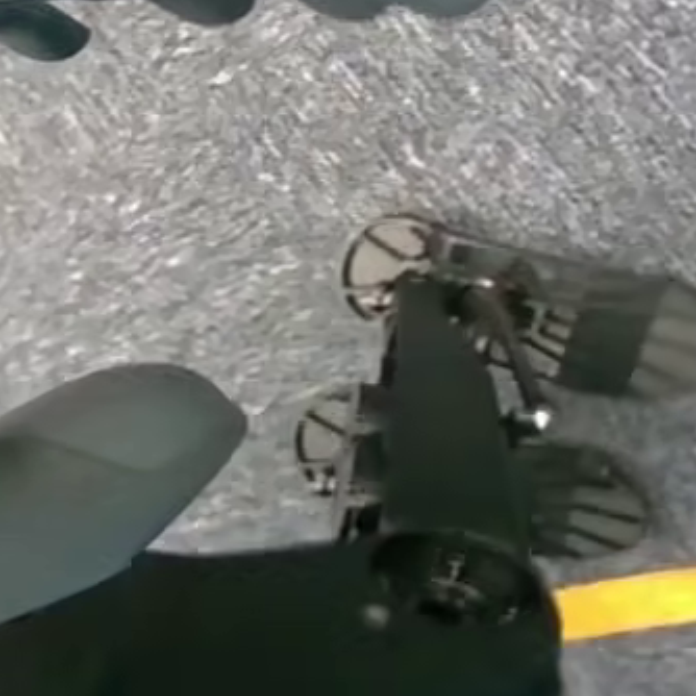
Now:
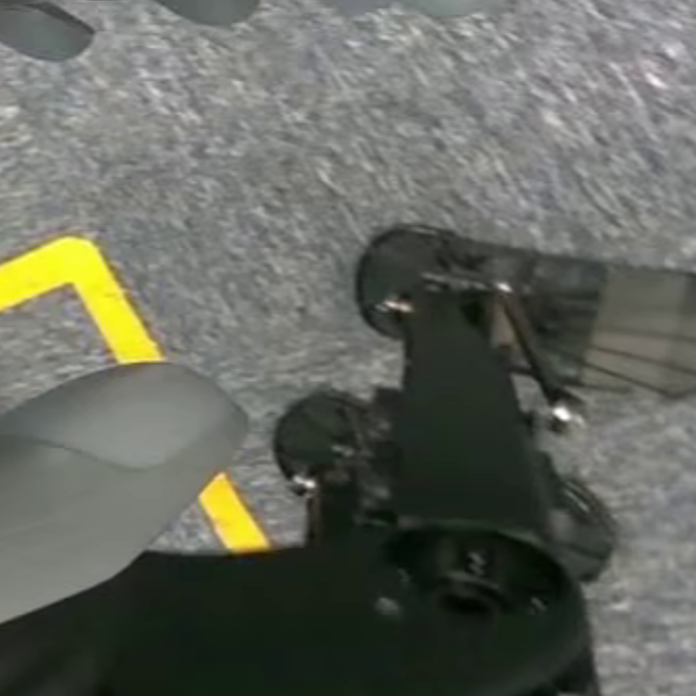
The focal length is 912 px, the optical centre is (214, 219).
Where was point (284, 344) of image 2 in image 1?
[269, 335]
